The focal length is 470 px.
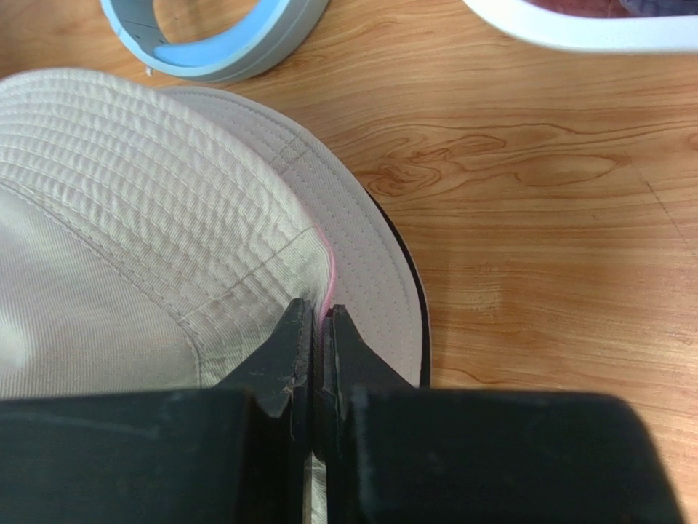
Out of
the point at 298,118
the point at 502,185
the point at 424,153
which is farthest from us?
the point at 298,118

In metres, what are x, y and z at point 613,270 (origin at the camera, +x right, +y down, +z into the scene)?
(0.125, 0.004, 0.229)

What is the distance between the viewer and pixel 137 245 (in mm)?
141

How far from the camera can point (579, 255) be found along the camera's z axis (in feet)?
0.772

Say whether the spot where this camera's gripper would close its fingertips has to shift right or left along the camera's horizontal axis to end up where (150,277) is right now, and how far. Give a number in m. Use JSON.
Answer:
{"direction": "left", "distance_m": 0.053}

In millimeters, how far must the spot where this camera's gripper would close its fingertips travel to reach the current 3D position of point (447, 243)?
138

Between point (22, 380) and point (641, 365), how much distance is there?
24.9 cm

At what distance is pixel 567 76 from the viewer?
23.2 centimetres

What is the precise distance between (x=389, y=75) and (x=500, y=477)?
27.8cm

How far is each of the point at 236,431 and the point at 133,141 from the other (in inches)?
5.47

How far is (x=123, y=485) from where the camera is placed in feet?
0.098

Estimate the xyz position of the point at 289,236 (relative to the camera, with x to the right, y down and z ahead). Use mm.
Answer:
(-18, -8, 139)

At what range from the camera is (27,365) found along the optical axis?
0.123 meters

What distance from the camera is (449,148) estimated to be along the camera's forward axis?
0.265 m

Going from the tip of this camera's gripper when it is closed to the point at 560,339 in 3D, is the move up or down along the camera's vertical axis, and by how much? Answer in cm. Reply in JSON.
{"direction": "down", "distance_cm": 2.3}

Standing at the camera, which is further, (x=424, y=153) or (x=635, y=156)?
(x=424, y=153)

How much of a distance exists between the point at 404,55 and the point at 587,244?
5.72 inches

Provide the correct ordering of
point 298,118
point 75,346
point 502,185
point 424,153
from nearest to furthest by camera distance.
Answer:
1. point 75,346
2. point 502,185
3. point 424,153
4. point 298,118

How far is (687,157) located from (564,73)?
2.63 inches

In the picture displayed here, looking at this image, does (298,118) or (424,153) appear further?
(298,118)

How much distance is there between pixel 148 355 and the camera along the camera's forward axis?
0.444ft

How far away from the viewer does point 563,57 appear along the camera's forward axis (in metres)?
0.233

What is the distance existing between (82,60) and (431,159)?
381 millimetres

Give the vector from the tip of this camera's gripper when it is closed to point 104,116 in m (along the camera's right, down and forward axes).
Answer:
(-0.073, -0.065, 0.001)

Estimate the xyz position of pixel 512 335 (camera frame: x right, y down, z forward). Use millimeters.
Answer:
(87, 39, 254)

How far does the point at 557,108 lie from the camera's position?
9.28 inches

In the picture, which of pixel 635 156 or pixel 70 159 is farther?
pixel 635 156
